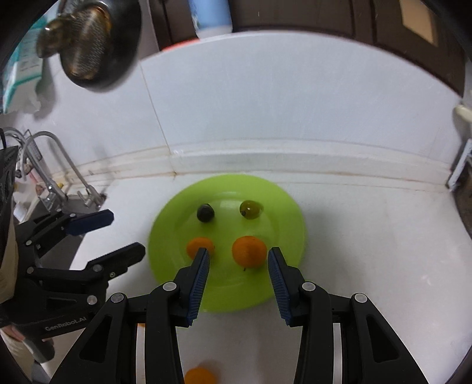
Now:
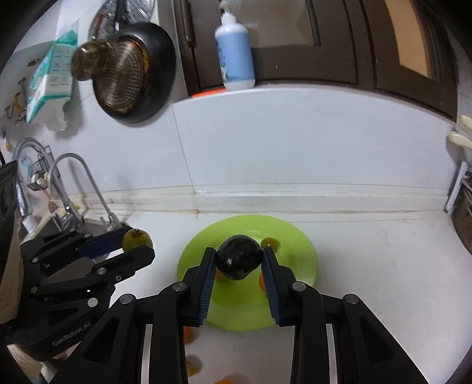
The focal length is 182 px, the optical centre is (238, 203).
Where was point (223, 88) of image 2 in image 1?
[196, 38]
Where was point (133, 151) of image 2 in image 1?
[105, 117]
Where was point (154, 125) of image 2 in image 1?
[123, 86]
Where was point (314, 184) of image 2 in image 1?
[303, 140]
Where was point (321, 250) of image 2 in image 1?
[311, 216]
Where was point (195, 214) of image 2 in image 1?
[172, 177]
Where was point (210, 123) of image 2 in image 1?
[181, 76]
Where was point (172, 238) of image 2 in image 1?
[148, 205]
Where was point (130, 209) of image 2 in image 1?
[109, 178]
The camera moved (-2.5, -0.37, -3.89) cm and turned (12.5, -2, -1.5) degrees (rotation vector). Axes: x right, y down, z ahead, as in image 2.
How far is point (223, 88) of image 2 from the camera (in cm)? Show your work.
In image 1: (196, 38)
Lens distortion: too large to triangulate
Estimated depth ≈ 30.3 cm
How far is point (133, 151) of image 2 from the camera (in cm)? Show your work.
In image 1: (105, 117)
Lens distortion: too large to triangulate
Estimated depth ≈ 36.8 cm
